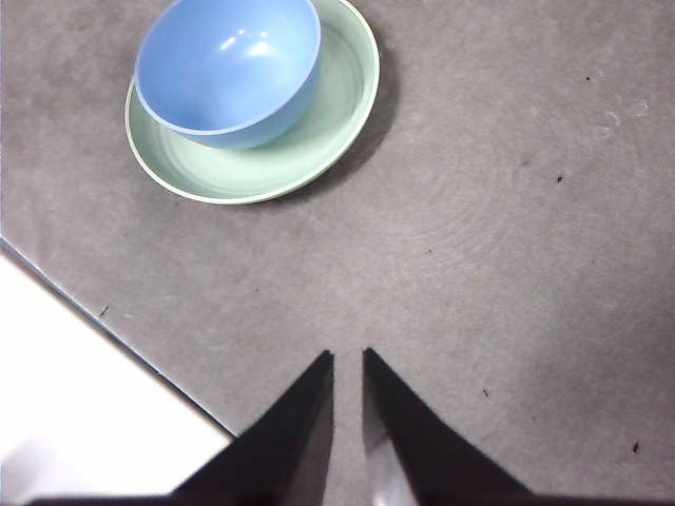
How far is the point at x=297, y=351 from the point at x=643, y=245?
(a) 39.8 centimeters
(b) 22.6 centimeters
b
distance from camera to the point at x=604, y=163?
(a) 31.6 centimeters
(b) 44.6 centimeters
a
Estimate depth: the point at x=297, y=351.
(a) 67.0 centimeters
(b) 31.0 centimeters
b
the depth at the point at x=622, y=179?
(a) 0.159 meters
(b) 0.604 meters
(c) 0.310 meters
c
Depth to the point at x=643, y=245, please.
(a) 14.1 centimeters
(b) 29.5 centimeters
b
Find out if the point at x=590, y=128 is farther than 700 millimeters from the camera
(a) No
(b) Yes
a
